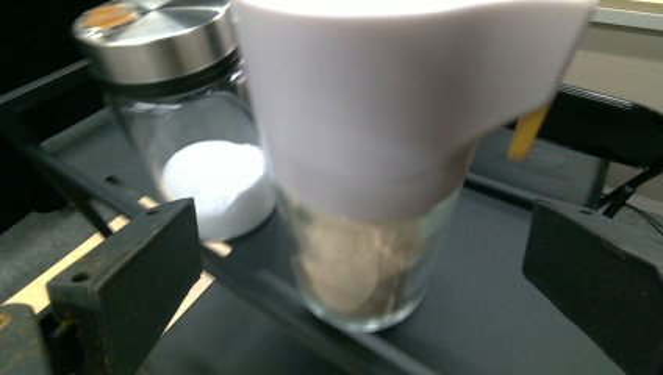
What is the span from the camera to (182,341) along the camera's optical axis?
1.386 ft

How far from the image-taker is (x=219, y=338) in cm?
42.4

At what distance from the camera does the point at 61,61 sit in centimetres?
107.2

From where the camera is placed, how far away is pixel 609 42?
90.7cm

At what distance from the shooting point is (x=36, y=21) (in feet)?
3.212

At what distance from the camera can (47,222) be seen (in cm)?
139.2

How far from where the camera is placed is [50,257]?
50.60 inches

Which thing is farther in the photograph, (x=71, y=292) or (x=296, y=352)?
(x=296, y=352)

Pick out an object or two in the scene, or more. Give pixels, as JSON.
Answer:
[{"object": "white-lid jar", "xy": [368, 188]}]

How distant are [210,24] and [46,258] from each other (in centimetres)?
156.0

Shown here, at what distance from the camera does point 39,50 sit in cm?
102.0

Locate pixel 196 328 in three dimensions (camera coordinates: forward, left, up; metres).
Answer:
(0.434, 0.173, -0.182)

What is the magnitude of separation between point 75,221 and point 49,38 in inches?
28.91

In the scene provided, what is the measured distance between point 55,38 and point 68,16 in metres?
0.077

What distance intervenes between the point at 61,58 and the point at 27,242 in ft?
2.492

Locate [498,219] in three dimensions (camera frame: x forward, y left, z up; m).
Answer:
(0.270, -0.133, -0.026)
